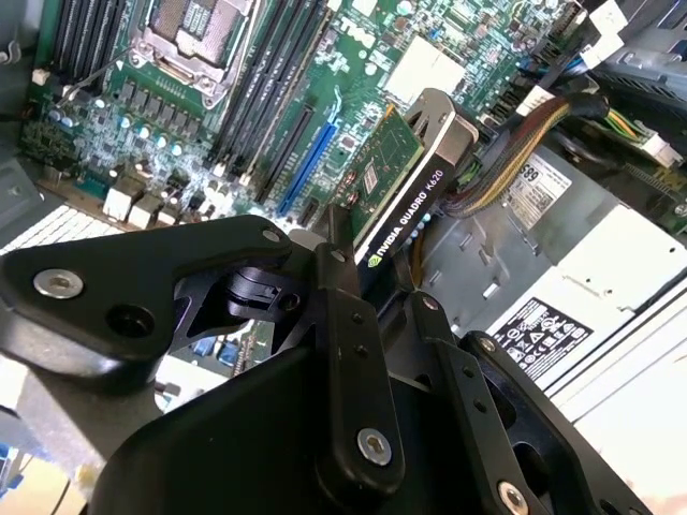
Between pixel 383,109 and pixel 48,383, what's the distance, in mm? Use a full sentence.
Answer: The distance from pixel 383,109 to pixel 48,383 is 303 mm.
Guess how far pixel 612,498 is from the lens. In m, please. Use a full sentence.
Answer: Looking through the camera, pixel 612,498 is about 0.077 m away.
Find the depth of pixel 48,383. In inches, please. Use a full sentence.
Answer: The distance between the lens and pixel 48,383 is 2.4 in.
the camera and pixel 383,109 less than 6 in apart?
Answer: No.
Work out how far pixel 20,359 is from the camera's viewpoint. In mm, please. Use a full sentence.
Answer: From the lens, pixel 20,359 is about 61 mm away.
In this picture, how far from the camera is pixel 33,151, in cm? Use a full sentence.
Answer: The distance from the camera to pixel 33,151 is 33.9 cm.
